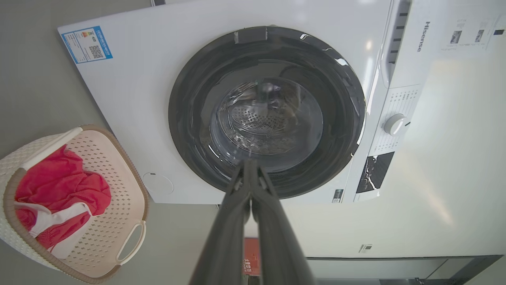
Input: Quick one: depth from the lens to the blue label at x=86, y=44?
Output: 44.9 cm.
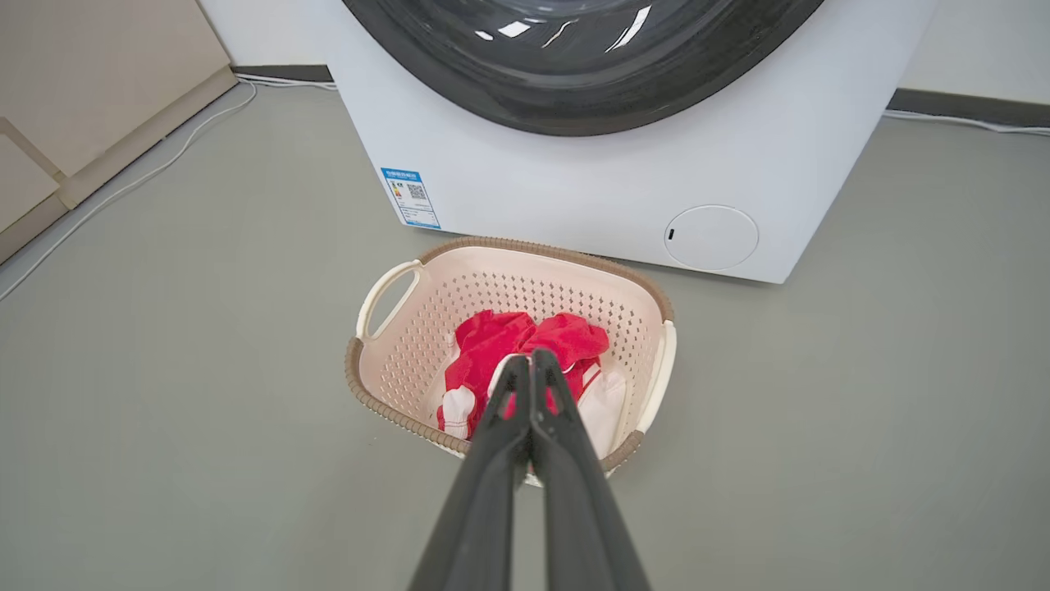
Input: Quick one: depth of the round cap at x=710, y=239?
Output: 51.8 cm.
